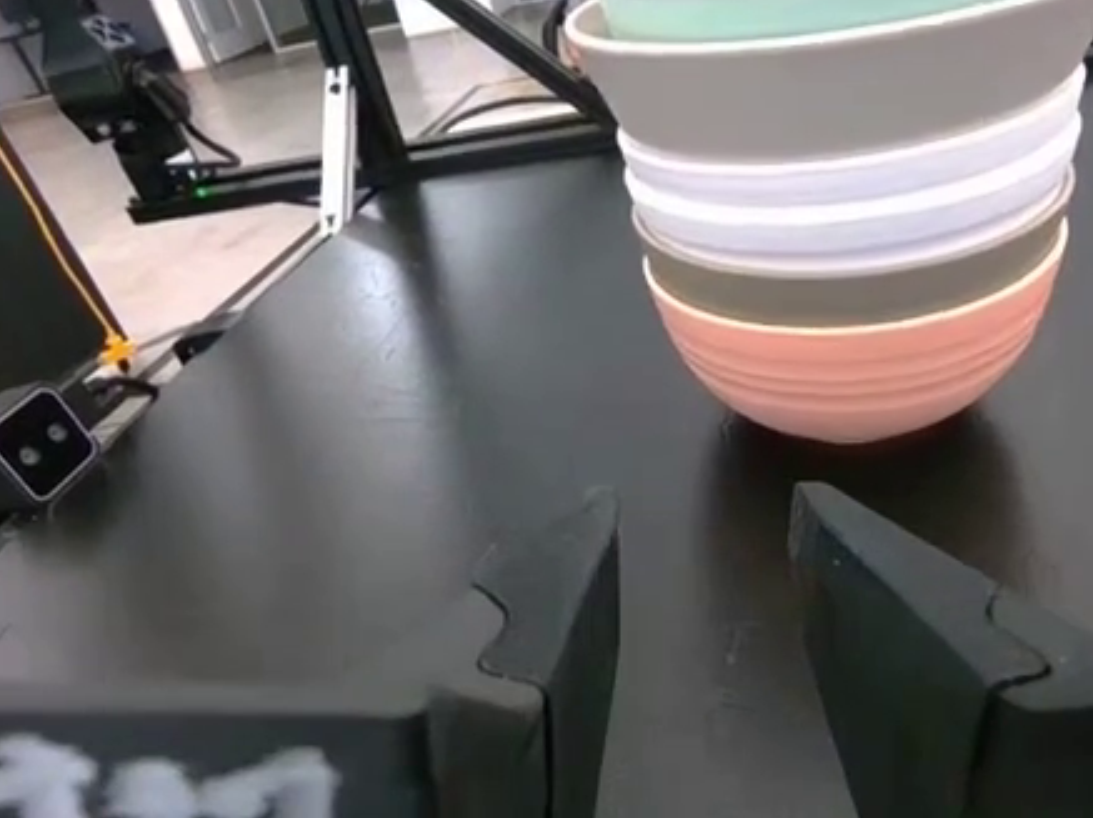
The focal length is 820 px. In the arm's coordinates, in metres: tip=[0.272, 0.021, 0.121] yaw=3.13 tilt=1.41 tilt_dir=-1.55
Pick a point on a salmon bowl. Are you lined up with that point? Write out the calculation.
Salmon bowl: pixel (849, 361)
Spot straight below the gripper: below the image
Gap right in the image ≈ 0.049 m
Gap up in the image ≈ 0.142 m
Image right, in the arm's axes = (cos(yaw), sin(yaw)) = (cos(3.13), sin(3.13)) = (-1.000, 0.012)
Image up, in the arm's axes = (-sin(yaw), cos(yaw)) = (-0.012, -1.000)
Move = gap right · image right + gap up · image up = 0.049 · (-1.000, 0.012) + 0.142 · (-0.012, -1.000) = (-0.051, -0.141) m
New position = tip + move = (0.272, 0.021) + (-0.051, -0.141) = (0.221, -0.120) m
Length of the move = √((-0.051)² + (-0.141)²) = 0.150 m
Lined up (within 0.02 m)? 0.150 ≥ 0.02, so no
